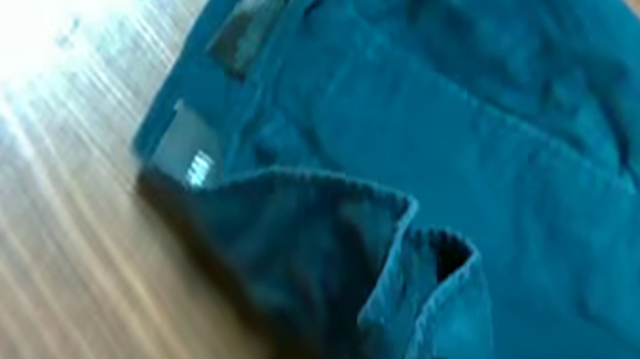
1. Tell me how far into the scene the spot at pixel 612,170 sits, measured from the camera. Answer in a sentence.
It's about 11.1 inches away.
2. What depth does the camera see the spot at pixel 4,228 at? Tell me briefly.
8.3 inches or so.
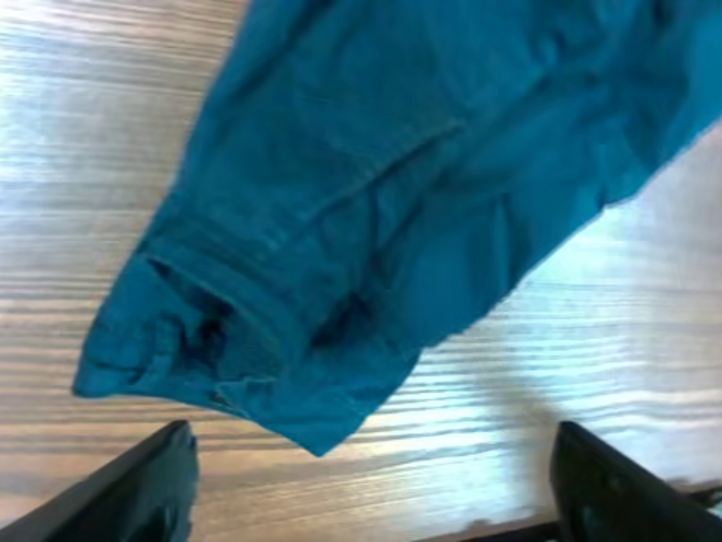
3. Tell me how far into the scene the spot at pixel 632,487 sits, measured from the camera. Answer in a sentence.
It's about 2.6 inches away.
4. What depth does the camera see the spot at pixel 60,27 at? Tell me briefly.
9.5 inches or so.
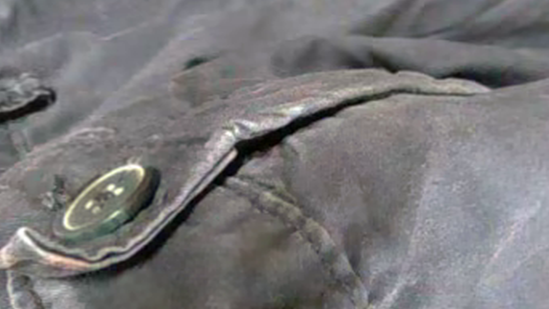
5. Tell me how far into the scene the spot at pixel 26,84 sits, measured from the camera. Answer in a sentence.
It's about 8.0 inches away.
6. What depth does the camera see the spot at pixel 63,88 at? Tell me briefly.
8.1 inches or so.
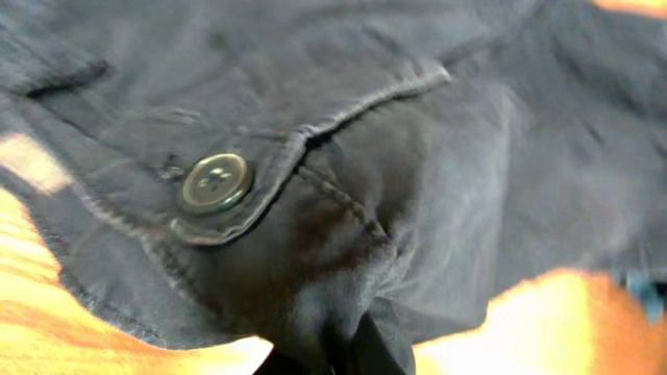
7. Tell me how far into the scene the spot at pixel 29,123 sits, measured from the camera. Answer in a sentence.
It's about 6.6 inches away.
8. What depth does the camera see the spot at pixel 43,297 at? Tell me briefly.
7.6 inches or so.
